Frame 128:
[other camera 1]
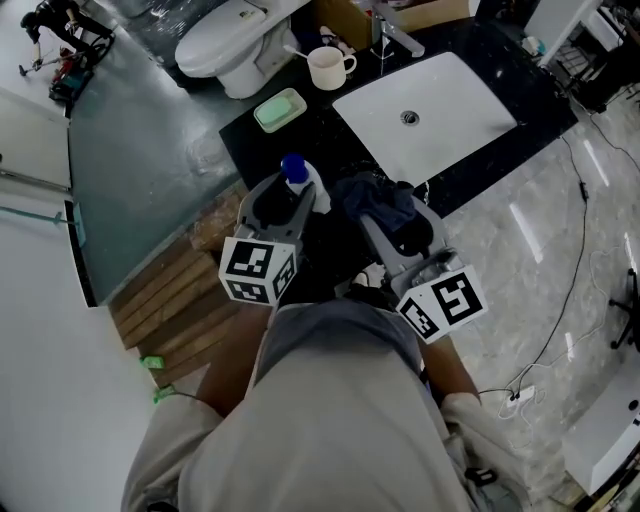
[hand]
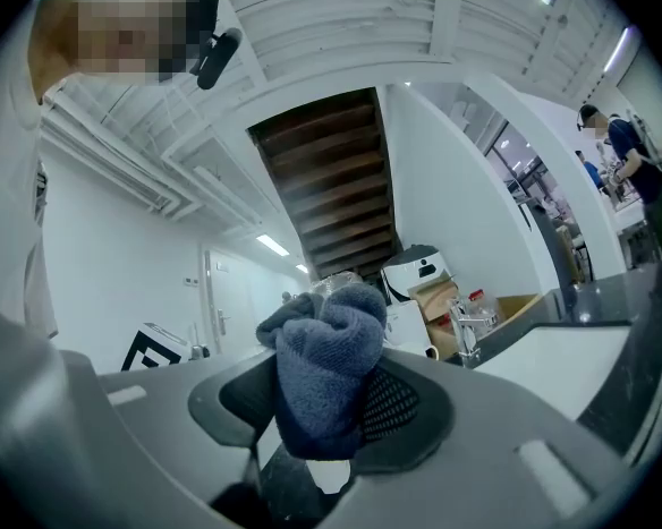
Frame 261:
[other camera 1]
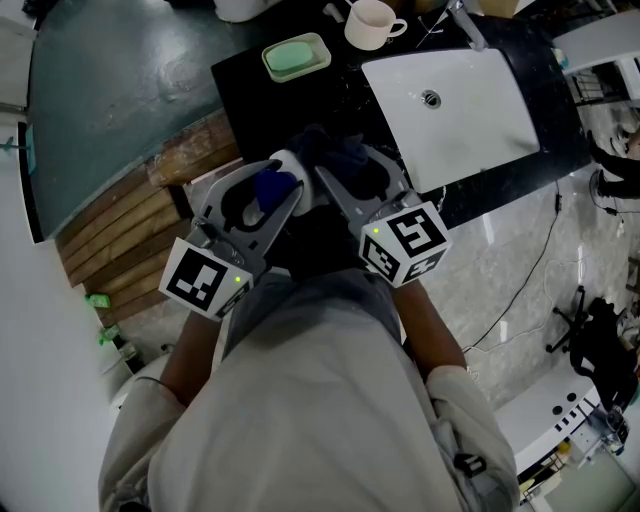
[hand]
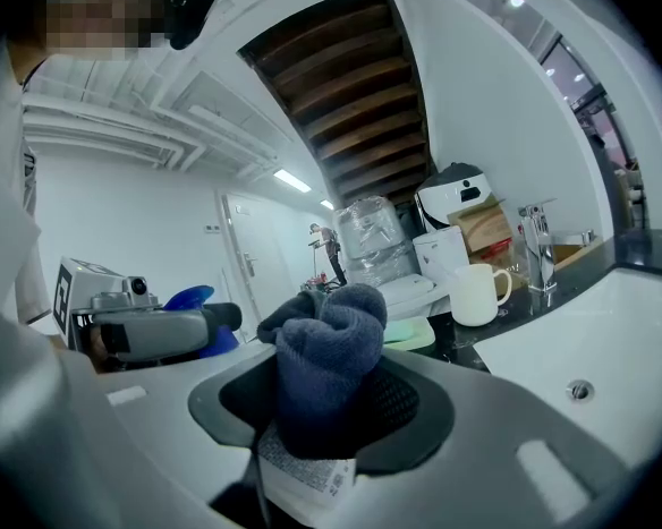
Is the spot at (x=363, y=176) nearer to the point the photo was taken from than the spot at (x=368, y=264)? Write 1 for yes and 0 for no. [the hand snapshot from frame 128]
1

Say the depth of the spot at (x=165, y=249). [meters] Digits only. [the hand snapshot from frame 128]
1.41

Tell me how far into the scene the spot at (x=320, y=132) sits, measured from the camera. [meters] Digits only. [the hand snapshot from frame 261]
1.37

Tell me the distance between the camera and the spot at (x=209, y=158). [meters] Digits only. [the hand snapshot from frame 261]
1.68

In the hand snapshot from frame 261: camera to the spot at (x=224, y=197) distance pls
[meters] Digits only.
1.93

